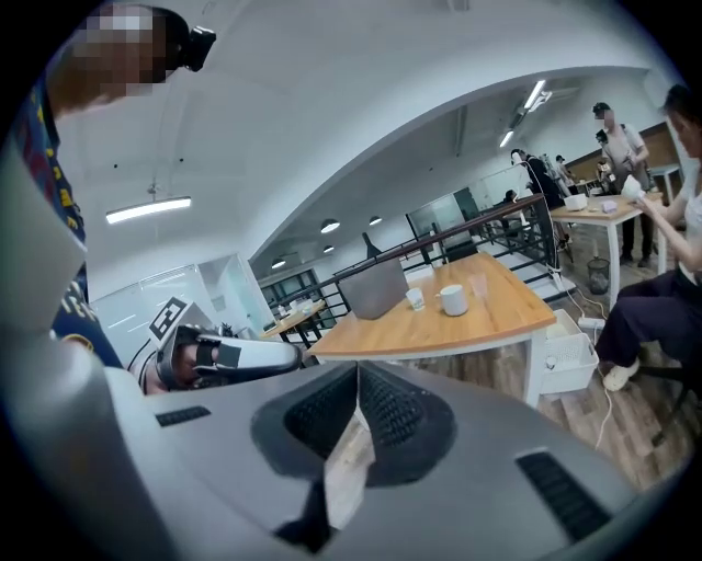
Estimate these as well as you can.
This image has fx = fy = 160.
**farther from camera: the point at (252, 229) or the basket located at (373, 288)? Reply in plain English. (Use 'None' if it's out of view.)**
The point at (252, 229) is farther.

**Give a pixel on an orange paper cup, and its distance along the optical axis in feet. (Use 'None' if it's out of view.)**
None

**Point to a small cup, then give the depth in feet. (Use 'None' if it's out of view.)**
(415, 298), 2.3 feet

**The mug vs the point at (242, 251): is the first one farther from the camera? (Use 'None' if it's out of view.)**
no

